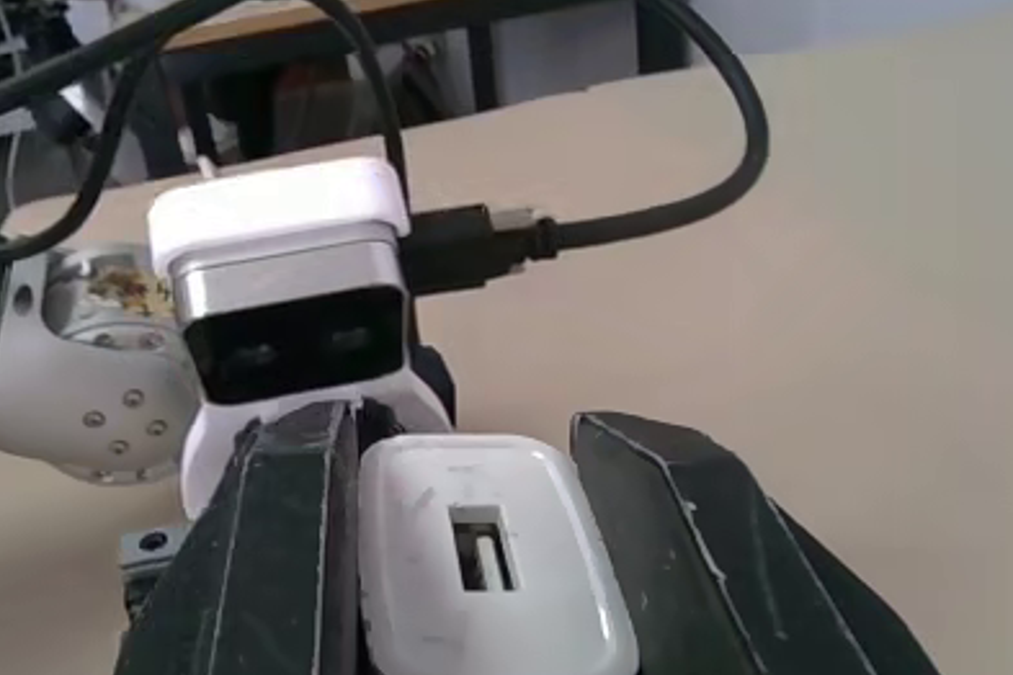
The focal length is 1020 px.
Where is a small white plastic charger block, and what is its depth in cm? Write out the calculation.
Position in the image: (228, 212)
Opposite edges: (150, 232), (399, 191)
Size in pixels = sqrt((399 - 150)^2 + (232 - 191)^2) = 252 px
True size: about 4.7 cm
Distance = focal length * true size / size in pixels = 1020 * 4.7 / 252 = 19.0 cm
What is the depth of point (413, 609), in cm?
8.2
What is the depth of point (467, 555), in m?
0.089
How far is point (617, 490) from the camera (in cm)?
8.9
